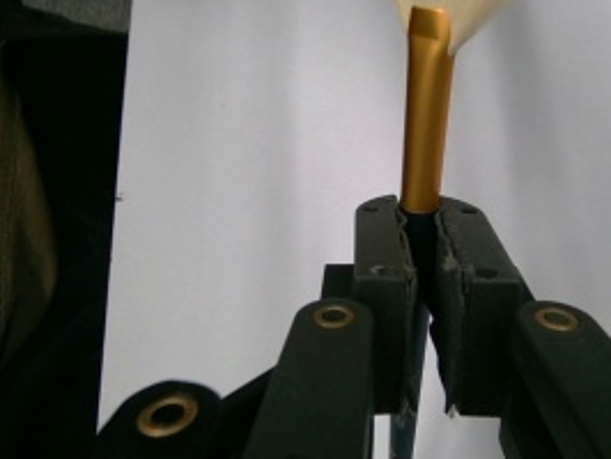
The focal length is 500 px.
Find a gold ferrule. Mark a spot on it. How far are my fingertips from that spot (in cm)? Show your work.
Where the fingertips would meet: at (404, 229), depth ~ 11.2 cm
Gold ferrule: at (430, 58), depth ~ 8.3 cm
Forward = object depth - fingertip depth = 8.3 - 11.2 = -2.9 cm
Right of the fingertips ~ 0.2 cm
Down from the fingertips ~ -3.0 cm
Distance = sqrt(forward**2 + right**2 + down**2) = sqrt((-2.9)**2 + 0.2**2 + (-3.0)**2) = 4.2 cm
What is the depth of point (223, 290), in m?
0.191
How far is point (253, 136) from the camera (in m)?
0.215
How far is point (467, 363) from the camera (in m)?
0.072
